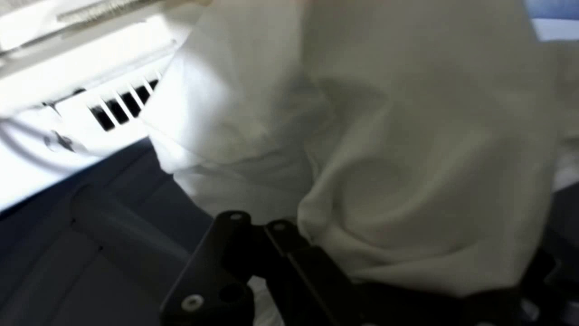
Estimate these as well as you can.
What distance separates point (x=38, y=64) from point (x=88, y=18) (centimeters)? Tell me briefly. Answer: The straight-line distance between point (x=38, y=64) and point (x=88, y=18) is 4.0 centimeters.
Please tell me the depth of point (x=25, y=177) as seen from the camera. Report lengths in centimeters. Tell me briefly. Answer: The depth of point (x=25, y=177) is 18.7 centimeters.
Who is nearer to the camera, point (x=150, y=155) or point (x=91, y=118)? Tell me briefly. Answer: Looking at point (x=150, y=155) and point (x=91, y=118), what sits nearer the lens is point (x=91, y=118).
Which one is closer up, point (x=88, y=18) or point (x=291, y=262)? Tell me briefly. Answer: Of the two, point (x=88, y=18) and point (x=291, y=262), the one nearest the camera is point (x=291, y=262).
